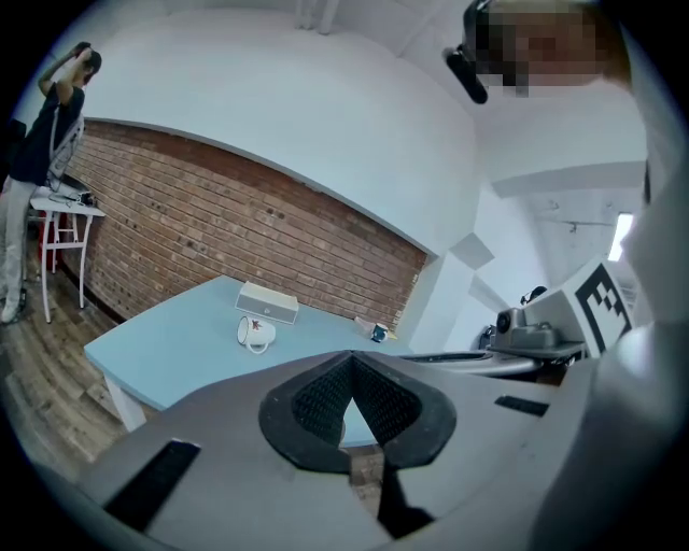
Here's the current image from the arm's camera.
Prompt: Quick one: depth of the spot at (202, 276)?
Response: About 74.8 cm from the camera.

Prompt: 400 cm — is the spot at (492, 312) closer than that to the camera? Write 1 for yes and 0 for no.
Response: 1

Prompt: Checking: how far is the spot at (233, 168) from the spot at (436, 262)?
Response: Just about 143.2 cm.

